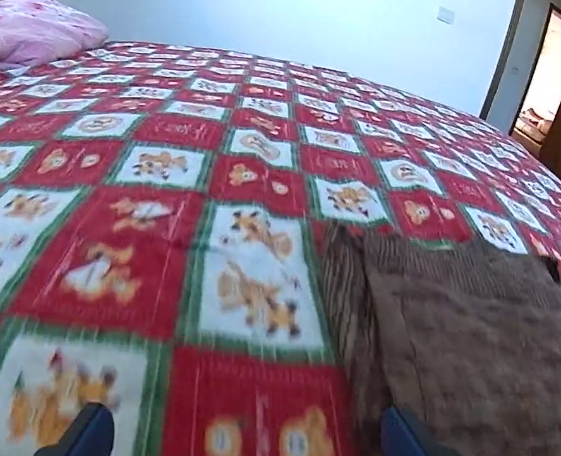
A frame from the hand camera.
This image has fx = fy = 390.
Question: Let me know the depth of the pink pillow @ x=10, y=36.
Answer: 0.688 meters

Question: Would the surface at x=111, y=234 be farther from the viewpoint than the big bed @ x=143, y=314? Write 1 for yes and 0 for no.
Answer: 1

Question: Tell me if the brown sweater @ x=509, y=358 is beyond 0.5 meters from the camera. Write 1 for yes and 0 for no.
Answer: 0

Question: State how much farther from the camera the surface at x=200, y=340 is than the surface at x=345, y=452.
Answer: 0.034 meters

Question: Could you estimate how far the surface at x=447, y=370 is from the camera?
Answer: 0.194 meters

Question: Of the surface at x=126, y=236 and the surface at x=481, y=239, which has the smaller depth?
Answer: the surface at x=126, y=236

Question: From this vantage point, how far off is the surface at x=458, y=261?
Answer: 0.313 meters

